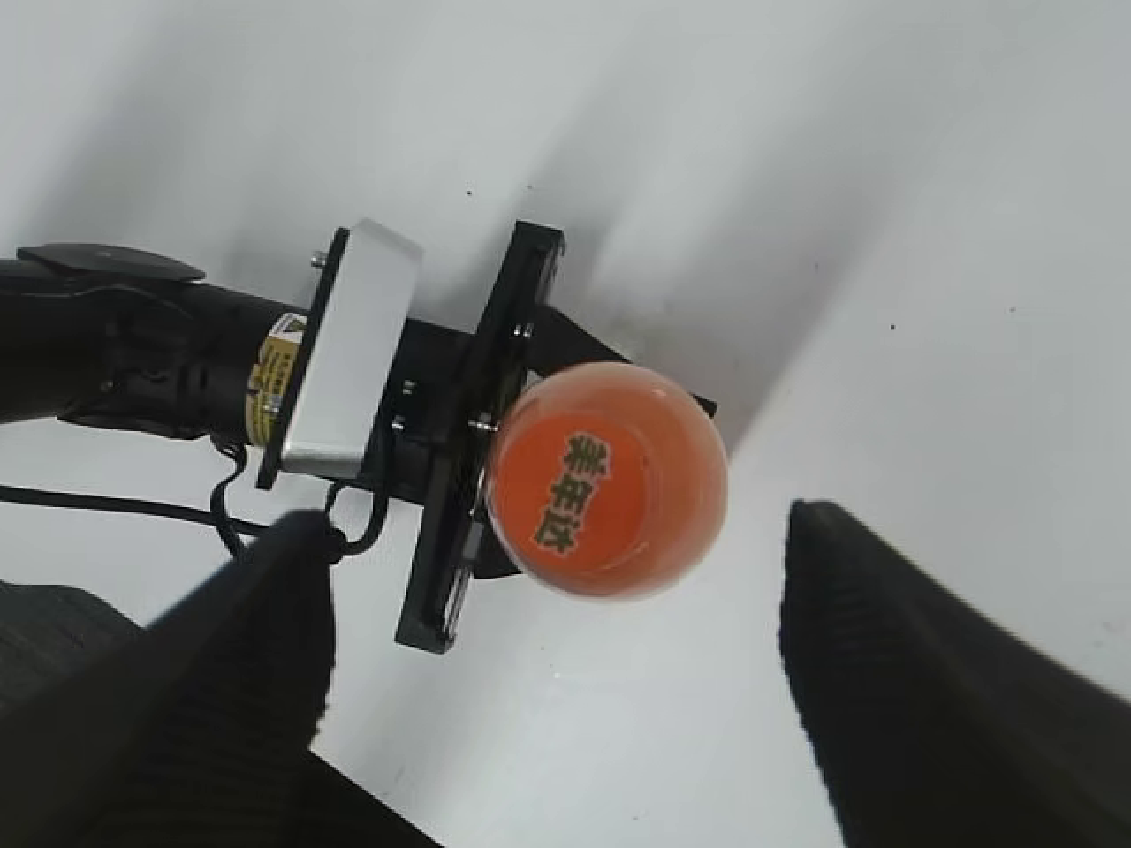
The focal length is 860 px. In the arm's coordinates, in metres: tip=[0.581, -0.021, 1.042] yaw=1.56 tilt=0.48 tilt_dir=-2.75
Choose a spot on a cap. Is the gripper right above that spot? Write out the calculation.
Cap: at (592, 481)
Going straight down, the gripper lands at: (593, 538)
Error right in the picture ≈ 0.000 m
Error up in the picture ≈ 0.010 m
Picture right, in the arm's axes = (cos(yaw), sin(yaw)) = (cos(1.56), sin(1.56)) = (0.011, 1.000)
Picture up, in the arm's axes = (-sin(yaw), cos(yaw)) = (-1.000, 0.011)
Move = error right × picture right + error up × picture up = 0.000 × (0.011, 1.000) + 0.010 × (-1.000, 0.011) = (-0.010, 0.000) m
New position = tip + move = (0.581, -0.021) + (-0.010, 0.000) = (0.571, -0.021) m
Length of the move = √((-0.010)² + 0.000²) = 0.010 m
Lined up (within 0.02 m)? 0.010 < 0.02, so yes
